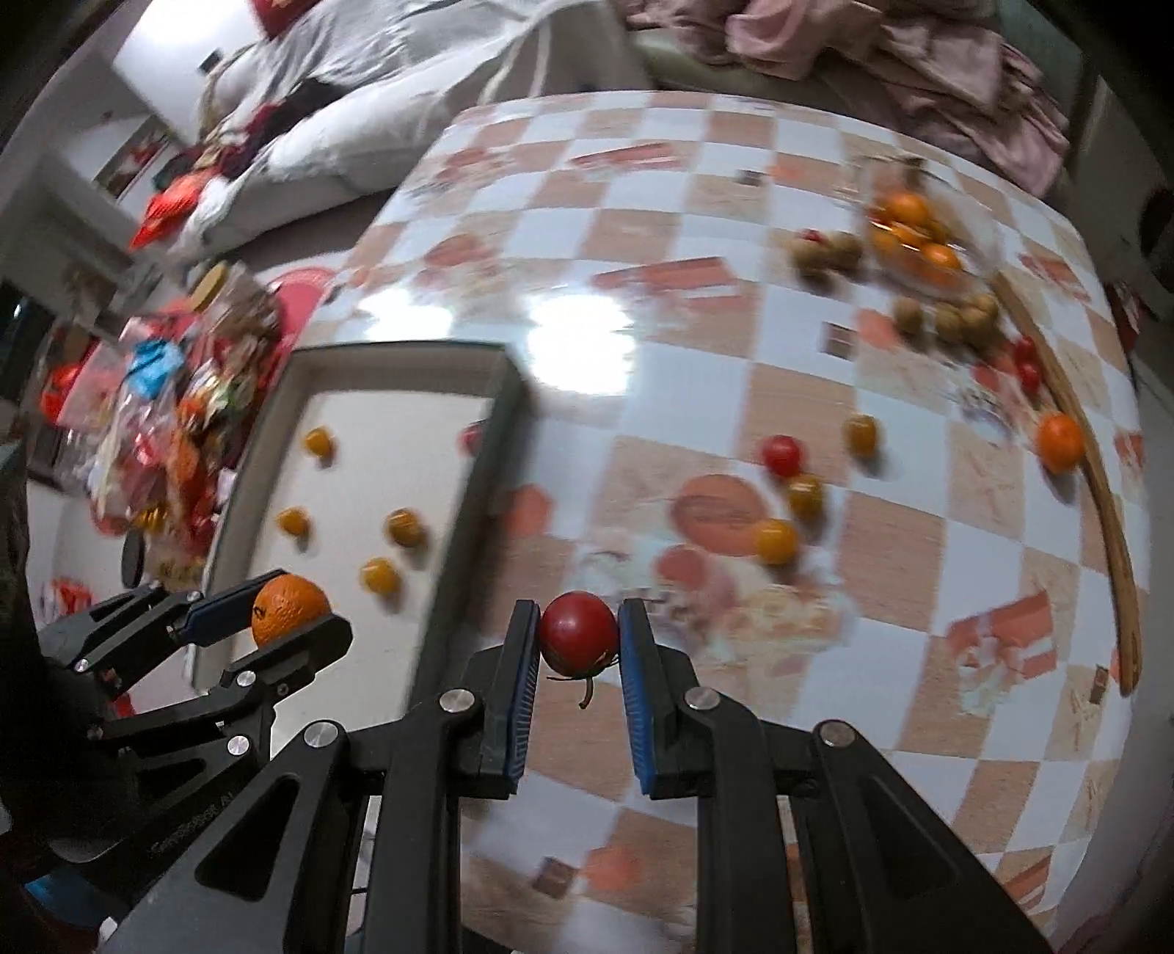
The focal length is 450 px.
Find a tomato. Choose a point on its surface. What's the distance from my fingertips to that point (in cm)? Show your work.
Where the fingertips would meet: pixel (580, 625), depth ~ 12.9 cm
Tomato: pixel (579, 632), depth ~ 11.4 cm
Ahead = object depth - fingertip depth = 11.4 - 12.9 = -1.5 cm
Right of the fingertips ~ 0.0 cm
Down from the fingertips ~ -0.2 cm
Distance = sqrt(ahead**2 + right**2 + down**2) = sqrt((-1.5)**2 + 0.0**2 + (-0.2)**2) = 1.5 cm
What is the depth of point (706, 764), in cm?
6.5
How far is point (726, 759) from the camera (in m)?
0.061
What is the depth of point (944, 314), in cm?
19.4
